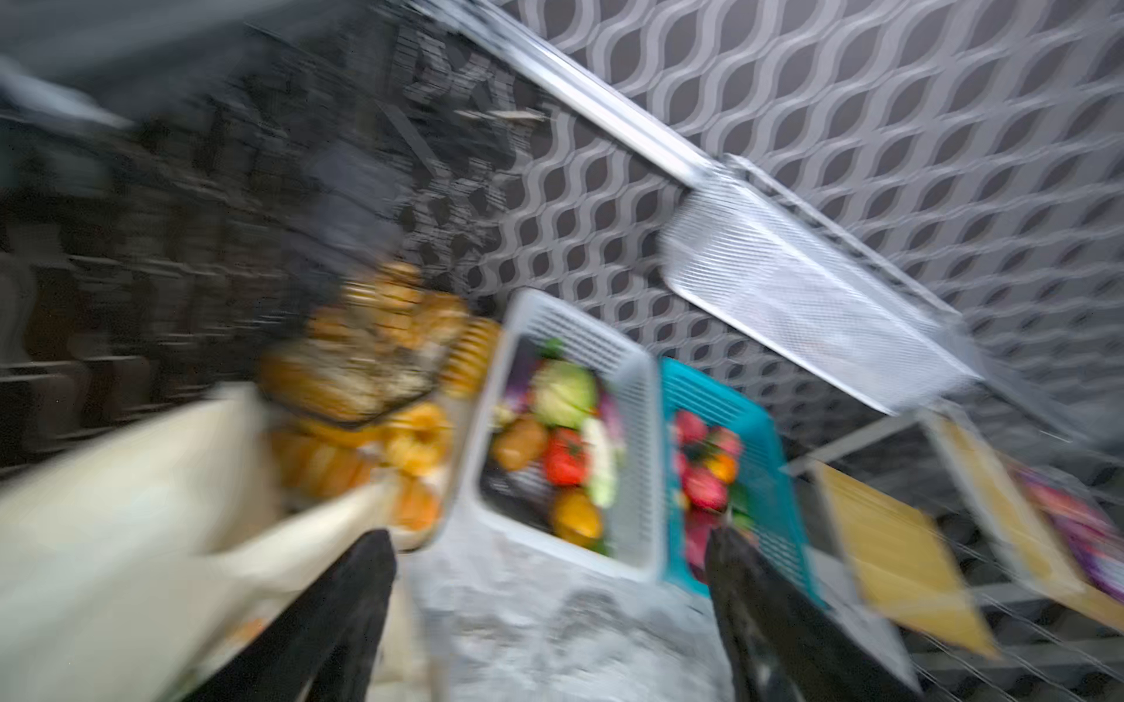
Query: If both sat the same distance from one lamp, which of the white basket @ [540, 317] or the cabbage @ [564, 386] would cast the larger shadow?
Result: The white basket
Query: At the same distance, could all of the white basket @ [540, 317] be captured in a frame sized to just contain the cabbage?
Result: No
